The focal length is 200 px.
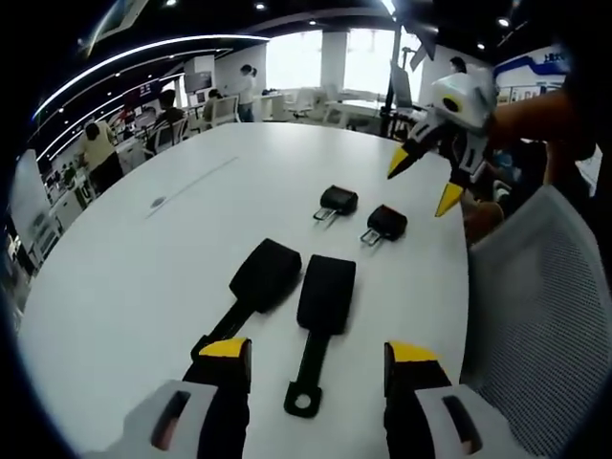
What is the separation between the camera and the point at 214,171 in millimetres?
433

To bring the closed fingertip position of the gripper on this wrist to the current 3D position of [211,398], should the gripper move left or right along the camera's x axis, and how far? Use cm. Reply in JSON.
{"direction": "left", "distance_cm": 4.0}

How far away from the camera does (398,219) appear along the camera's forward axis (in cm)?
28.1

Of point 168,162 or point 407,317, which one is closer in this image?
point 407,317

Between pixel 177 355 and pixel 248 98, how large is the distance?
3509 millimetres

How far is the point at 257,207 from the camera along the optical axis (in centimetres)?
32.5

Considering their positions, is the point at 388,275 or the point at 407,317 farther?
the point at 388,275

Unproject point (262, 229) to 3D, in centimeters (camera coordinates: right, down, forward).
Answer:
(-7.6, -2.0, 28.7)

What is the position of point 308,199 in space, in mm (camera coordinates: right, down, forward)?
(-11, -77, 344)

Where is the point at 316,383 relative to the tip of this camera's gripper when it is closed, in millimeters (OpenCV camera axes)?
(-2, 66, 34)

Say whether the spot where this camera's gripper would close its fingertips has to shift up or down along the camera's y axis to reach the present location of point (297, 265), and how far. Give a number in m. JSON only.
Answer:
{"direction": "up", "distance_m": 0.035}

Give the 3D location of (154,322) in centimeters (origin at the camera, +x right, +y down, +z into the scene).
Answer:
(-19.4, 9.5, 17.5)

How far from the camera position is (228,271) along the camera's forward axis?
236mm

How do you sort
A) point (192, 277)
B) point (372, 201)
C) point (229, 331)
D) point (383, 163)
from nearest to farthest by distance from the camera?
point (229, 331), point (192, 277), point (372, 201), point (383, 163)

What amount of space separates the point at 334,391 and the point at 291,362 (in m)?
0.049

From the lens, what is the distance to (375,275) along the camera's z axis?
237 millimetres

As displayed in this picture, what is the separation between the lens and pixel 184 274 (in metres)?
0.227

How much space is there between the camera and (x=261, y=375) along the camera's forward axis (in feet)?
0.508

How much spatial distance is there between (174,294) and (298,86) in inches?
190.47

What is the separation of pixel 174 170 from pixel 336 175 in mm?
463

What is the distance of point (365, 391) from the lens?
0.478 feet

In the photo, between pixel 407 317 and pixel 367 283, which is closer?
pixel 407 317

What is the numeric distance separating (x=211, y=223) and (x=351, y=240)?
0.220 meters

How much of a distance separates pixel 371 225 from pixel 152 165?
29.79 inches

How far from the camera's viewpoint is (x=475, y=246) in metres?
0.269

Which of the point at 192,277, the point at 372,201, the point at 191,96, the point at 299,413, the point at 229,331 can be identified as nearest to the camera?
the point at 299,413

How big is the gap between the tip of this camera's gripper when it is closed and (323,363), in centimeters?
7.4
